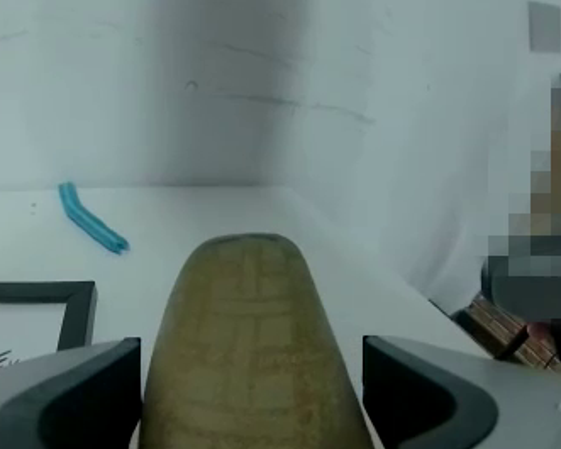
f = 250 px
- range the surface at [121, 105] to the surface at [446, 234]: 114.6 centimeters
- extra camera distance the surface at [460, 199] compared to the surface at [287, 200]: 50.9 centimeters
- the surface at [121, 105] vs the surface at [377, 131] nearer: the surface at [121, 105]
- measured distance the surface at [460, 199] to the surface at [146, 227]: 105.8 centimeters
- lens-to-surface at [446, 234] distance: 97.7 centimeters
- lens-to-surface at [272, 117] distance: 36.1 centimeters
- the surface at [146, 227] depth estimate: 23.4 centimeters
